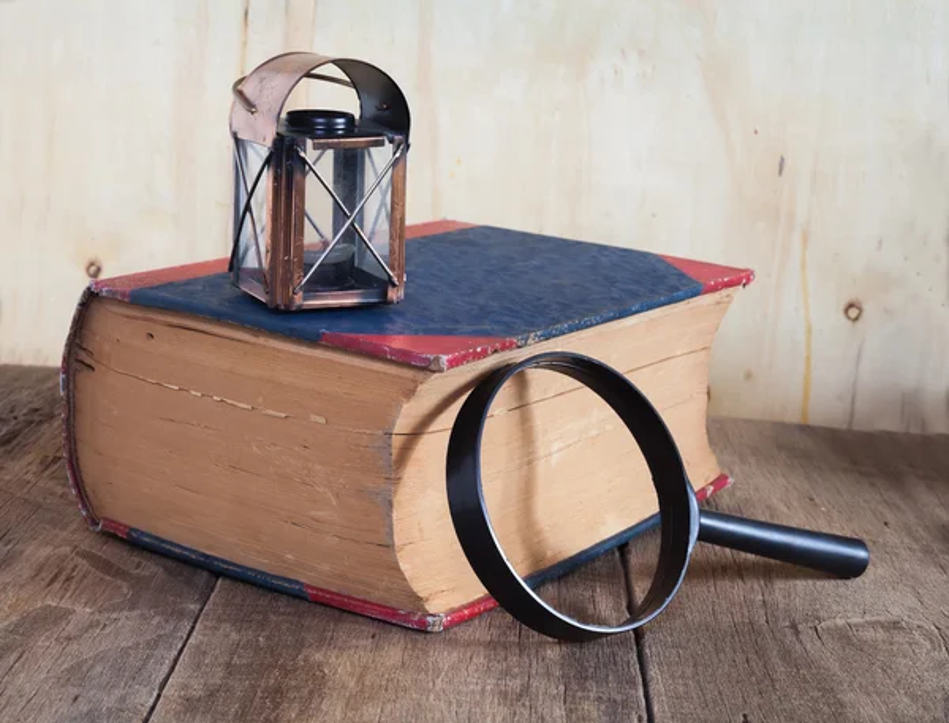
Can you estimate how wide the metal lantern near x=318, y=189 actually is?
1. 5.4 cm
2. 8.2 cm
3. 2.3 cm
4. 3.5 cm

1.

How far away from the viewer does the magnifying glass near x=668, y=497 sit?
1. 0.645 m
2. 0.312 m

1.

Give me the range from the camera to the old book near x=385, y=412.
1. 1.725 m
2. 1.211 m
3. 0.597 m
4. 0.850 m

3.

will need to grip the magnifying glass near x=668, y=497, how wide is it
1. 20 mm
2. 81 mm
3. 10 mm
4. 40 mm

2.

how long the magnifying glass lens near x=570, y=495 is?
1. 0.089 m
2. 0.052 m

1.

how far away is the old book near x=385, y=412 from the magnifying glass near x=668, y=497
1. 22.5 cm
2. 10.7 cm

2.

